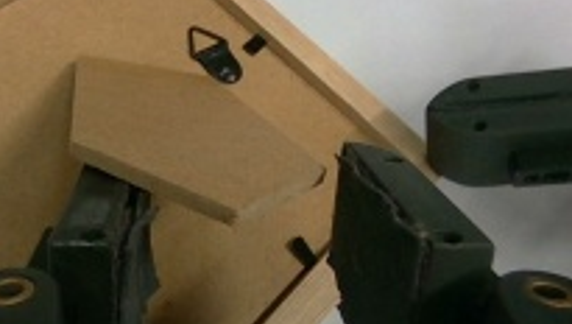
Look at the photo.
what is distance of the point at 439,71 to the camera ~9.3 inches
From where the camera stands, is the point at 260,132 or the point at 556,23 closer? the point at 260,132
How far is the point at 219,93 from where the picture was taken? ~5.5 inches
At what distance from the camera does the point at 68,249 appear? ~2.8 inches
